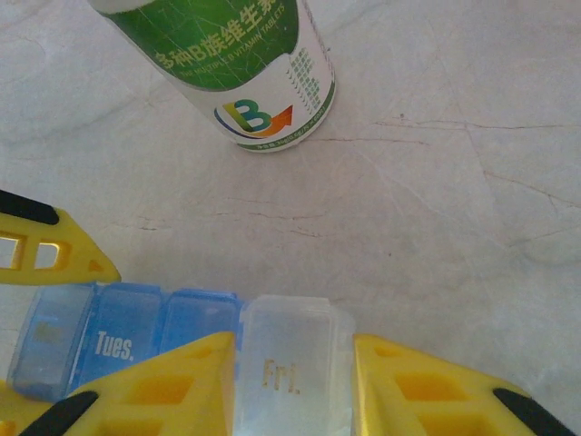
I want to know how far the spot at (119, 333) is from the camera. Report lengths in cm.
Somewhere near 11.3 centimetres.

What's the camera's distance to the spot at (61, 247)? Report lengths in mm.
The depth is 118 millimetres.

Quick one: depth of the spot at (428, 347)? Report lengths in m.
Estimated at 0.098 metres.

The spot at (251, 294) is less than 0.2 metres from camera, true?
Yes

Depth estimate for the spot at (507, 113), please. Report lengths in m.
It's 0.110 metres away.

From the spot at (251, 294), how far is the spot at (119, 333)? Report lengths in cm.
Close to 4.4 centimetres.

